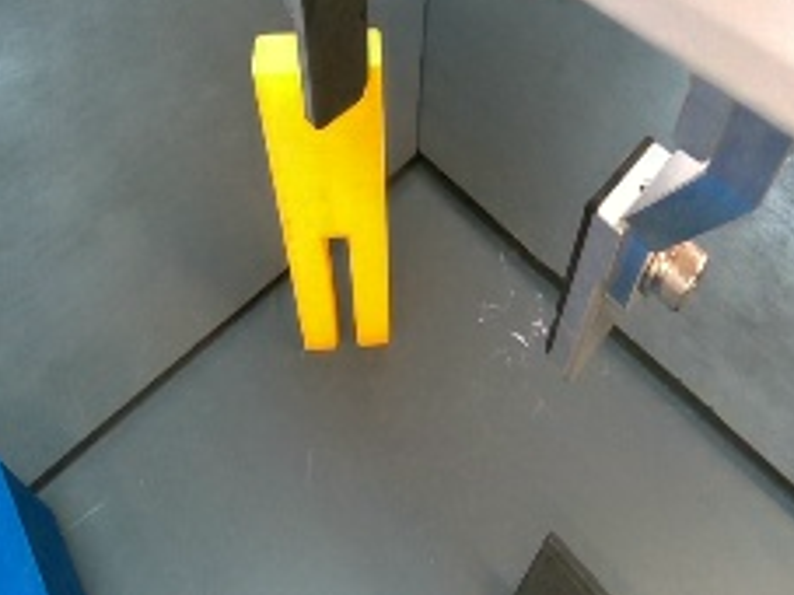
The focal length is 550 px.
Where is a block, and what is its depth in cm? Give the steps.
Location: (327, 183)
Edge pixels: (278, 193), (383, 187)
Size in pixels = √((383 - 278)² + (193 - 187)²) = 105 px
Physical size ≈ 4.9 cm
Distance from the camera = focal length × physical size / size in pixels = 550 × 4.9 / 105 = 25.7 cm
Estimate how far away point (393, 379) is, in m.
0.329
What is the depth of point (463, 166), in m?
0.388
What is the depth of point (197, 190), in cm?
32.6
